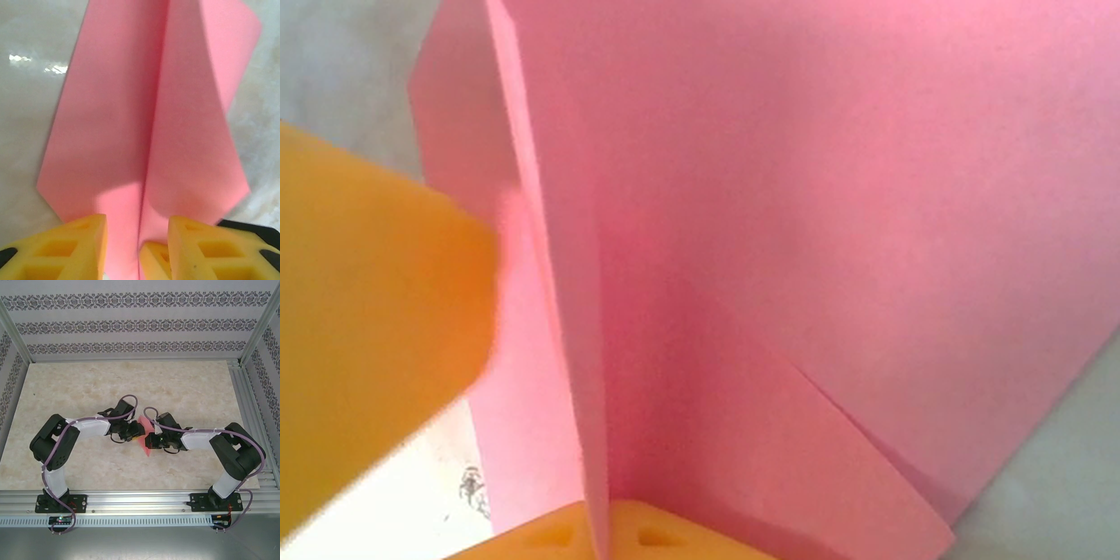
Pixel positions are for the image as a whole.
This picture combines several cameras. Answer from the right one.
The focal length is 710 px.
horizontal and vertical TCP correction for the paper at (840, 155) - right by 24 mm / up by 51 mm
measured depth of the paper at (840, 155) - 75 mm
